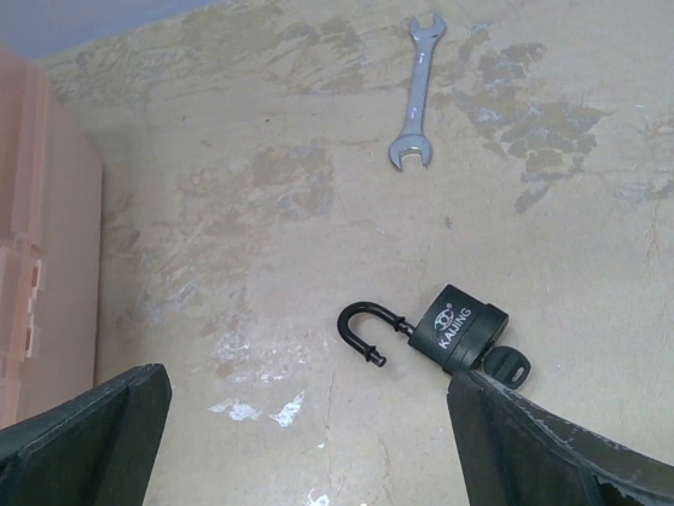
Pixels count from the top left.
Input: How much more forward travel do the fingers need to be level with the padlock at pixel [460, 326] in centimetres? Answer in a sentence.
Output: Depth-wise, along the approach, the padlock at pixel [460, 326] lies in front of the fingers by 13.7cm.
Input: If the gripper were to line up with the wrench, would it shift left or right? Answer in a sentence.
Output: To reach the wrench, the hand has to go right.
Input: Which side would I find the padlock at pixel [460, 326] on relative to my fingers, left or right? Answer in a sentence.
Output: Compared with the jaws, the padlock at pixel [460, 326] is off to the right.
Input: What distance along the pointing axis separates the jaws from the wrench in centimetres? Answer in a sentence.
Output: The remaining forward travel before the fingers are even with the wrench is 30.7cm.
